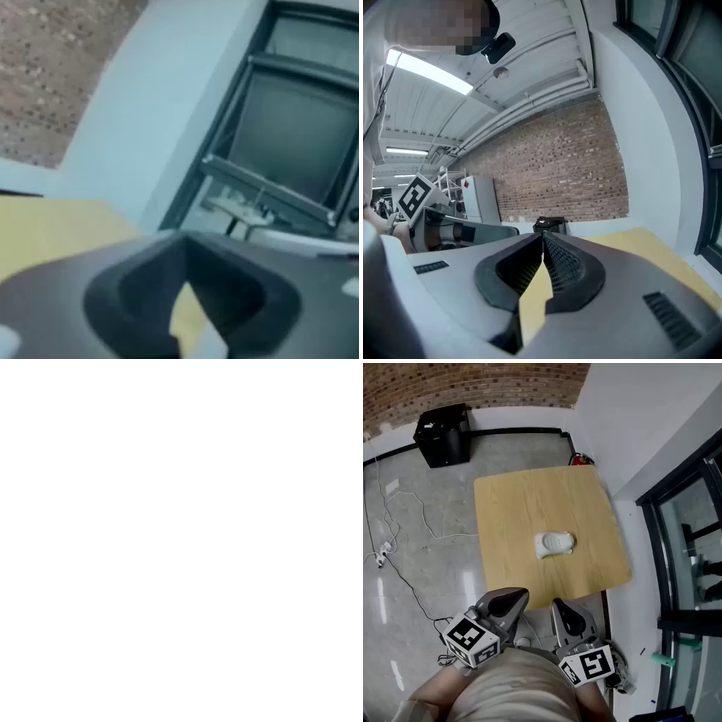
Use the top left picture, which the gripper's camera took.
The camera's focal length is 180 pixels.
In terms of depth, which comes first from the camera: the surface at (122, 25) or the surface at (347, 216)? The surface at (347, 216).
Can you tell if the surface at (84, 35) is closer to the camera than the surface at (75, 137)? Yes.
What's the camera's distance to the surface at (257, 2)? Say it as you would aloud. Eight hundred forty-five millimetres.
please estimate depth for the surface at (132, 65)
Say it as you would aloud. One thousand two hundred fifty-four millimetres.
